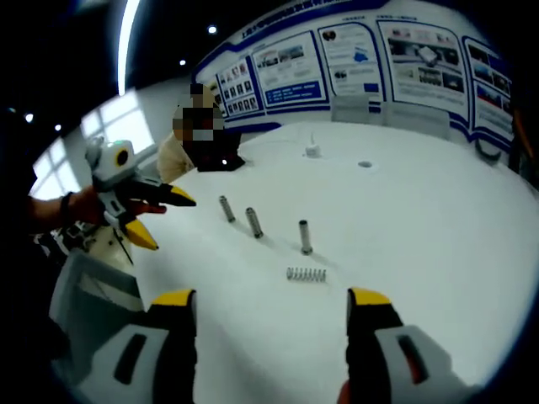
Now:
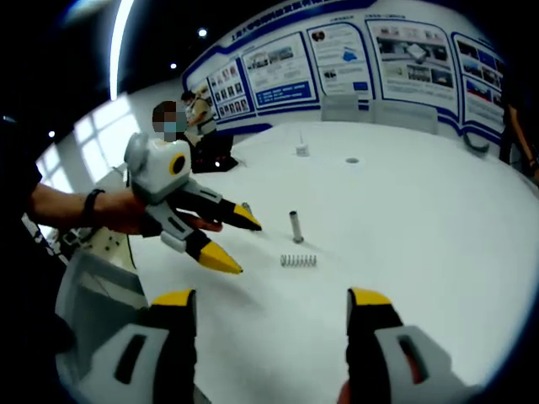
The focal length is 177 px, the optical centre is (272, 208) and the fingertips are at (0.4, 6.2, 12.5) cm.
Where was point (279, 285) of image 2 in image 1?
[283, 300]
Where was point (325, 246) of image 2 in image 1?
[334, 257]
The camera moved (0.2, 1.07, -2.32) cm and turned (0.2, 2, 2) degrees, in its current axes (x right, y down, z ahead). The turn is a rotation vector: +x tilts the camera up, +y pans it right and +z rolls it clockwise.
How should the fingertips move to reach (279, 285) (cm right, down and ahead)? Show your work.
In image 1: (283, 300)
Lens distortion: too large to triangulate
Depth by eye: about 22.2 cm
Right of the camera: about 0.9 cm
Down from the camera: about 10.4 cm
From the fingertips = (right, down, depth) - fingertips = (0.9, 10.4, 22.2) - (0.4, 6.2, 12.5) = (0.5, 4.2, 9.7) cm
Between the fingers? no
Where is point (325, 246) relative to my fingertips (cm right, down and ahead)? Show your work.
In image 1: (334, 257)
Lens distortion: too large to triangulate
Depth by eye: about 25.8 cm
Right of the camera: about 8.1 cm
Down from the camera: about 5.7 cm
From the fingertips = (right, down, depth) - fingertips = (8.1, 5.7, 25.8) - (0.4, 6.2, 12.5) = (7.7, -0.5, 13.3) cm
Between the fingers? no
